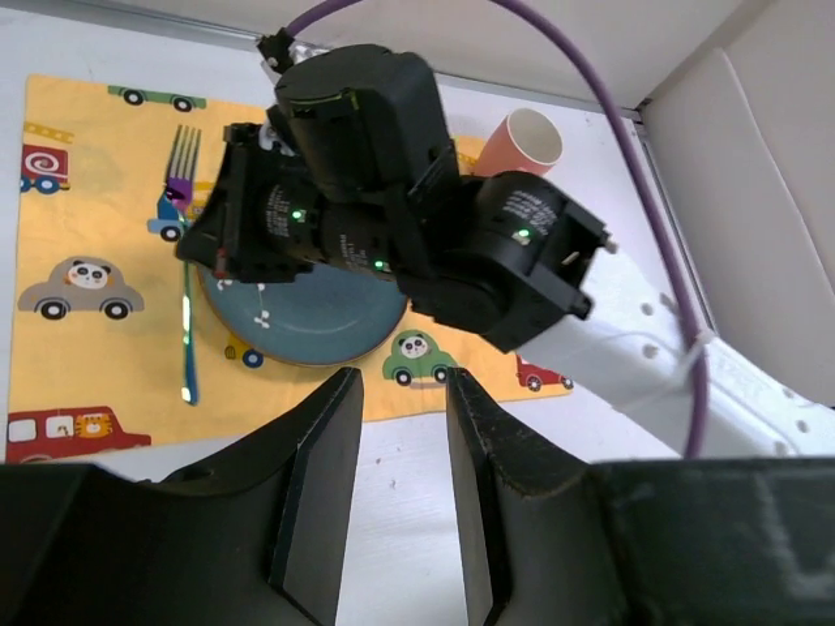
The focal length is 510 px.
> Do we move right or left to line up with the placemat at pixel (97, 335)? Format: JSON
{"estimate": "left"}
> Can you tell me the distance from the gripper's fingers to the dark teal plate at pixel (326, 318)? Report lengths in cm. Roughly is fine. Format: JSON
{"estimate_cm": 38}
> Project the fingertip-to-placemat vector onto the approach axis: how long is it? Report lengths in cm. Roughly is fine. Format: JSON
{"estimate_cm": 18}
